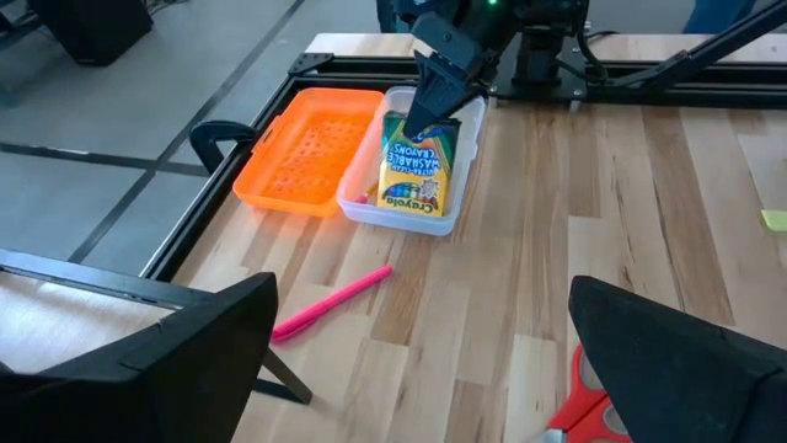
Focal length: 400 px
With respect to the scissors, does a rightward slide of the gripper in the camera image move it toward it or away from it?
Toward it
Which way should the scissors slide to reach the nearer side edge of the photo, right or left?
Right
